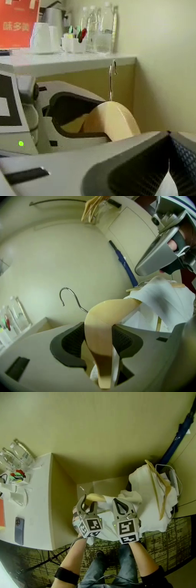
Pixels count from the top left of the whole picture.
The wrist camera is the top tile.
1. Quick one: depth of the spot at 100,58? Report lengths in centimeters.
around 44.4 cm
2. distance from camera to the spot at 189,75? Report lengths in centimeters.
around 36.4 cm
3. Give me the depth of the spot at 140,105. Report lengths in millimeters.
around 569 mm
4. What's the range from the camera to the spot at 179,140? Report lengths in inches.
around 3.5 in
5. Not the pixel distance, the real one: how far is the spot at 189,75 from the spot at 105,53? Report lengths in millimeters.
around 352 mm
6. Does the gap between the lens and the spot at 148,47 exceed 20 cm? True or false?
true
